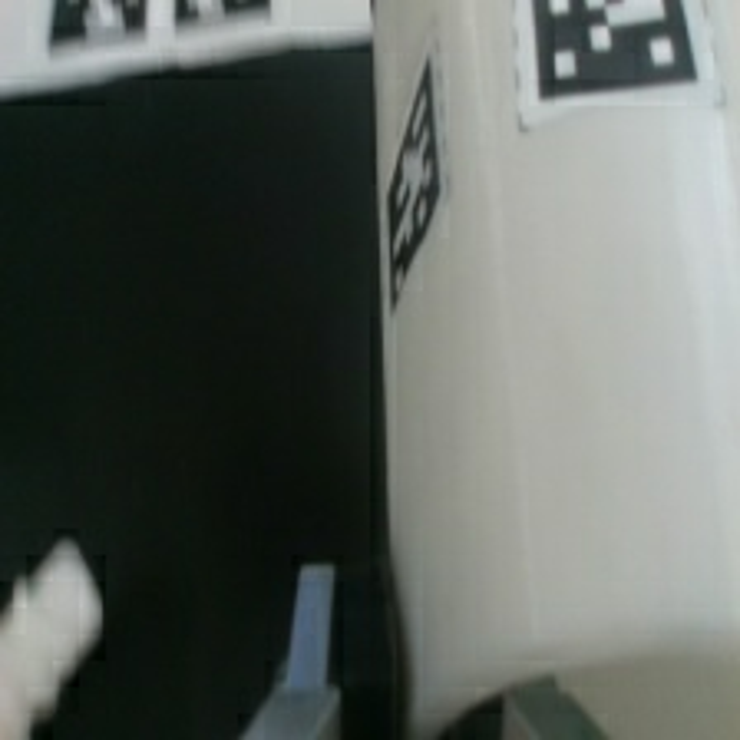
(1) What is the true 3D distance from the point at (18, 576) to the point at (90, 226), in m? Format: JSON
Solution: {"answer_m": 0.089}
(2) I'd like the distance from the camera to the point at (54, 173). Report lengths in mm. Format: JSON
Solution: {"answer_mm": 241}
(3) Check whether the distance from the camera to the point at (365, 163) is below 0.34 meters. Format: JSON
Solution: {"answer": true}
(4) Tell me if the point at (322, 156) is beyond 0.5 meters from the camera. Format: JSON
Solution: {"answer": false}
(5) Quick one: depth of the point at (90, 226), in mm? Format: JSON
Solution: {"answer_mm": 233}
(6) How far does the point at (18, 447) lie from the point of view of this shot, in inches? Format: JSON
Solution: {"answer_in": 8.0}
